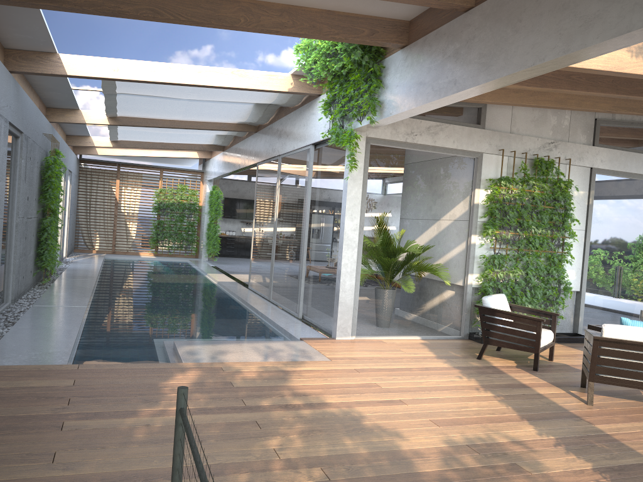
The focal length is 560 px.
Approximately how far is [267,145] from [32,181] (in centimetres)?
433

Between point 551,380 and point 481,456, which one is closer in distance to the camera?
point 481,456

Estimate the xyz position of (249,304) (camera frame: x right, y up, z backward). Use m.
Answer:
(-1.28, -1.12, -9.92)

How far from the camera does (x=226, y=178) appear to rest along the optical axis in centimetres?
2180

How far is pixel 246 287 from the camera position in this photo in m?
12.2

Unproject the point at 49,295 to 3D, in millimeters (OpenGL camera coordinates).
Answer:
(-4431, -896, -9085)

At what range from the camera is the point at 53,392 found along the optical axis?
14.3 feet

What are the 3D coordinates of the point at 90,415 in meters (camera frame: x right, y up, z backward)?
(-1.63, -1.23, -3.93)

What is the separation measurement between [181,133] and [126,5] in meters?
9.61

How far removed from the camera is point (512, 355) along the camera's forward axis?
7023 mm

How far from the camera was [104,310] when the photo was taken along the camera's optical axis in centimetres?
857

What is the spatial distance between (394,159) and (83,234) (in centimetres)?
1489

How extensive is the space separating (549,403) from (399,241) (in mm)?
3043

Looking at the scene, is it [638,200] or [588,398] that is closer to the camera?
[588,398]

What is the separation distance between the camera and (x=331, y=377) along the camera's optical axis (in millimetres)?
5383

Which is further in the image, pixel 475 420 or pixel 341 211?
pixel 341 211

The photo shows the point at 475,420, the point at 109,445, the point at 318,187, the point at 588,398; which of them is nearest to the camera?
the point at 109,445

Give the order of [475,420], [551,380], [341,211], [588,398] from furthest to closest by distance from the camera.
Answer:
[341,211] > [551,380] > [588,398] > [475,420]

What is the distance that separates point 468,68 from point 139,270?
12.1 m

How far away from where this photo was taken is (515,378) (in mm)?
5859

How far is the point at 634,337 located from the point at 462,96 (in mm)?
2631

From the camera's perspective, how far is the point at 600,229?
8701 millimetres

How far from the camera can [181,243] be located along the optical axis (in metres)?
19.5
